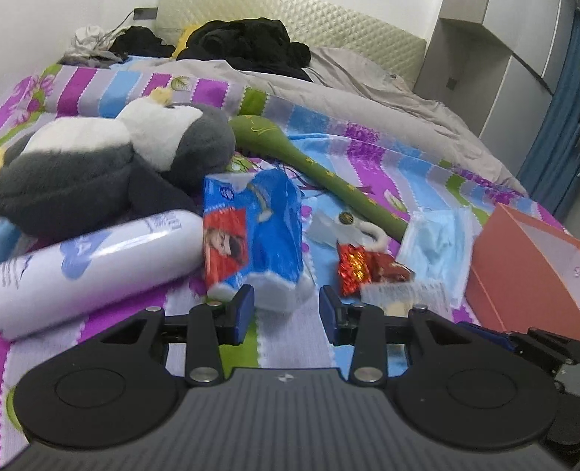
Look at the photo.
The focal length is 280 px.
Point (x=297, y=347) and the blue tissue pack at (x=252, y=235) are 107 millimeters apart.
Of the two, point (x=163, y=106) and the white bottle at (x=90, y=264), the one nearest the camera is the white bottle at (x=90, y=264).
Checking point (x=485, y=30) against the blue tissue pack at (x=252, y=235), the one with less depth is the blue tissue pack at (x=252, y=235).
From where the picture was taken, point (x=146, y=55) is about 1159 millimeters away.
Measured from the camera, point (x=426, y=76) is 1654 millimeters away.
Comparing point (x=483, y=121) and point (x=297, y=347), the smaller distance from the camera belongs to point (x=297, y=347).
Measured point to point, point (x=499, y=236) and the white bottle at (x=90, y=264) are 411 millimeters apart.
